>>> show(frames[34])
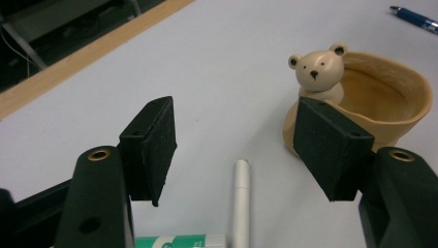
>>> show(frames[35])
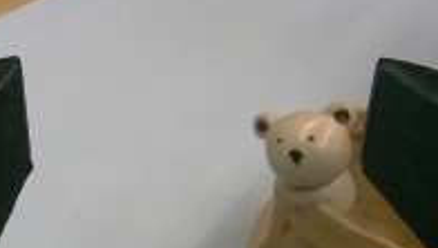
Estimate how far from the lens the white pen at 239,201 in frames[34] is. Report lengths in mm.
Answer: approx. 182 mm
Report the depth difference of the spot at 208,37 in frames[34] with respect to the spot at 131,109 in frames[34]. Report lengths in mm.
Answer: approx. 79 mm
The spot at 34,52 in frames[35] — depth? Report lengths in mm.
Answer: approx. 367 mm
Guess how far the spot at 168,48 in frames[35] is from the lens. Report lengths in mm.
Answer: approx. 376 mm
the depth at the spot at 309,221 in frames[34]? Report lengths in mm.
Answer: approx. 173 mm
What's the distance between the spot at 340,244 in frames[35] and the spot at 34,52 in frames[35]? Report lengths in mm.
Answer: approx. 287 mm
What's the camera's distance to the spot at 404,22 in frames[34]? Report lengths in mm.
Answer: approx. 314 mm
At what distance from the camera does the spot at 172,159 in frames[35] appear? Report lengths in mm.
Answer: approx. 289 mm
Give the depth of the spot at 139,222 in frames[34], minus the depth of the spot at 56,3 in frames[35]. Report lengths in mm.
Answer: -235 mm
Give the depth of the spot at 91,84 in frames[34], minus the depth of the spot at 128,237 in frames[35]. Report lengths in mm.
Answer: 67 mm
